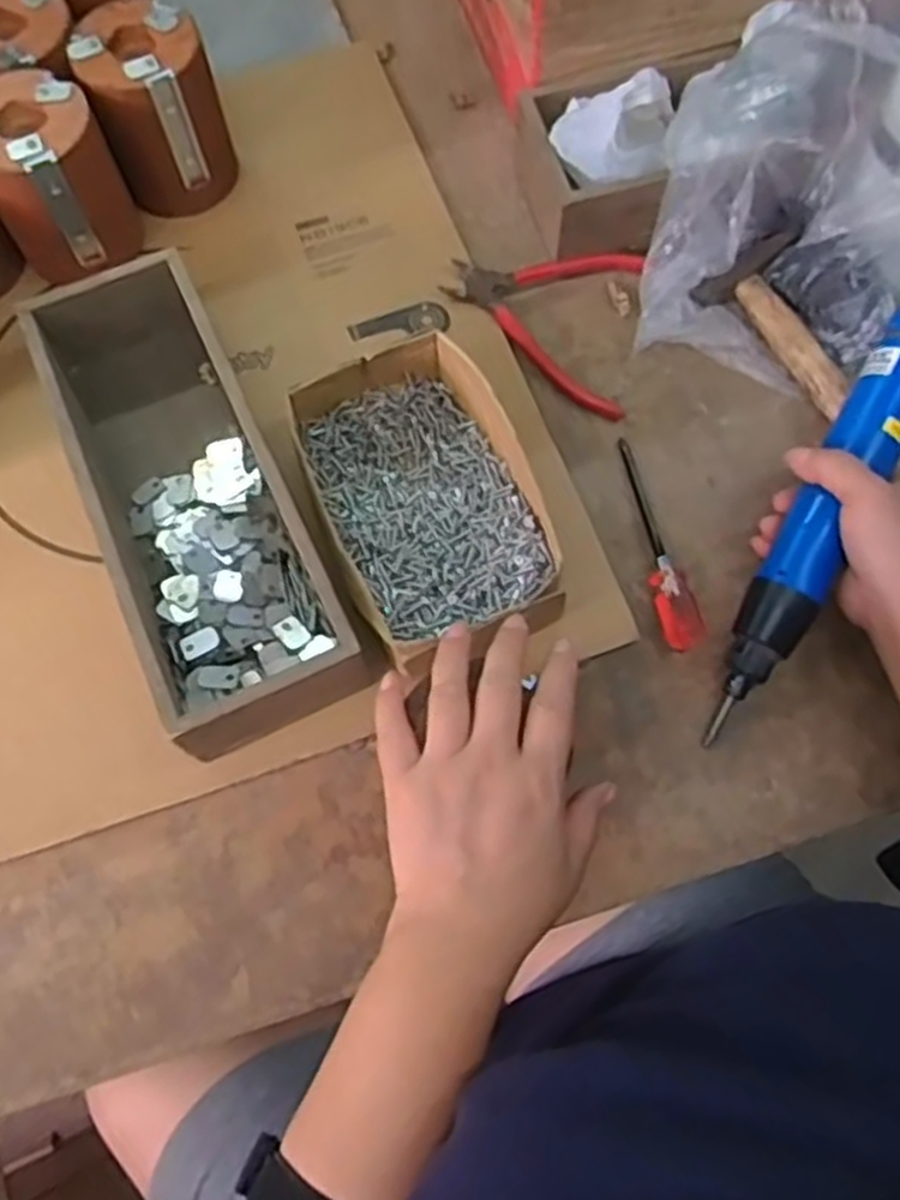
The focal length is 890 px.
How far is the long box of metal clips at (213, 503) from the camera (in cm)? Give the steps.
Opposite edges: (76, 282), (283, 723)
Actual span across the view ≈ 27.6 cm
Span in the image = √((283 − 76)² + (723 − 282)²) = 487 px
Depth = focal length × actual span ÷ span in the image = 890 × 27.6 ÷ 487 = 50.4 cm
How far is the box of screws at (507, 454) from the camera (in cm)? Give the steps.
Opposite edges: (403, 343), (514, 609)
Actual span across the view ≈ 16.1 cm
Span in the image = √((514 − 403)² + (609 − 343)²) = 288 px
Depth = focal length × actual span ÷ span in the image = 890 × 16.1 ÷ 288 = 49.8 cm
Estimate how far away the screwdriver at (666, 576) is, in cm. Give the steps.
Opposite edges: (620, 439), (690, 650)
Actual span across the view ≈ 13.0 cm
Span in the image = √((690 − 620)² + (650 − 439)²) = 222 px
Depth = focal length × actual span ÷ span in the image = 890 × 13.0 ÷ 222 = 52.1 cm
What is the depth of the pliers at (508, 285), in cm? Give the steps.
Opposite edges: (454, 264), (644, 264)
Actual span across the view ≈ 12.4 cm
Span in the image = 644 − 454 = 190 px
Depth = focal length × actual span ÷ span in the image = 890 × 12.4 ÷ 190 = 58.1 cm
